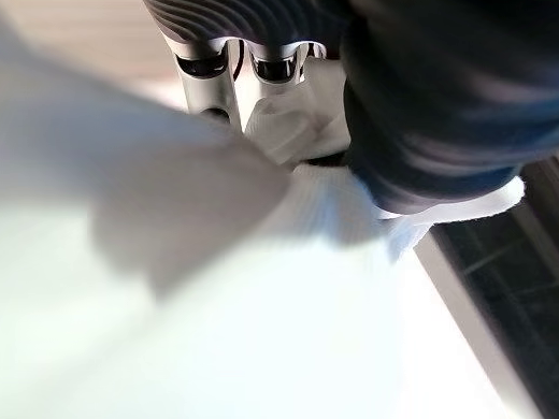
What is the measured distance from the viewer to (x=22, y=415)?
0.116 m

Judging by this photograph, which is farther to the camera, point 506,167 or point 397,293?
point 397,293

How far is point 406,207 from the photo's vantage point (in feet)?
0.295

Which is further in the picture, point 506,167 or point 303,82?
point 303,82

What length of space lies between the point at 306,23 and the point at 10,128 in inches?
4.08

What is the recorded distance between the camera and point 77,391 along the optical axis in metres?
0.095

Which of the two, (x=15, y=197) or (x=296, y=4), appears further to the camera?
(x=15, y=197)

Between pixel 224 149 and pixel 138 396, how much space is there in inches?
2.90

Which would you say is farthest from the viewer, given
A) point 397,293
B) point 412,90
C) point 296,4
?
point 397,293

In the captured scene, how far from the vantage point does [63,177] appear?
0.121m

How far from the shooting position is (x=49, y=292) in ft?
0.297

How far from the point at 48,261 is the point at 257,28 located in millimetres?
101

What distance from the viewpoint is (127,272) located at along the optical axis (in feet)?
0.304

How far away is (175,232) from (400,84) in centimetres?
6.6

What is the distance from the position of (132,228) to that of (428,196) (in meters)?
0.076

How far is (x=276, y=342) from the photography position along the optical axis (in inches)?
3.98

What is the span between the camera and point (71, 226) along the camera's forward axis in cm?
9.2

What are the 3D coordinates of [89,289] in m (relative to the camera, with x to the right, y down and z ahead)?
(-0.049, 0.021, 0.093)

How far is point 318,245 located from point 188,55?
8.0 centimetres

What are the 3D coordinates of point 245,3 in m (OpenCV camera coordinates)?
(-0.008, -0.052, 0.088)

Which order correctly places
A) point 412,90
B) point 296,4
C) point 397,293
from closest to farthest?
point 412,90
point 296,4
point 397,293

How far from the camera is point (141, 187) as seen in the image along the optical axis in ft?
0.306

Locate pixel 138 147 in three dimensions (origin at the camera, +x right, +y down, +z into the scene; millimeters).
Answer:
(-39, -17, 98)
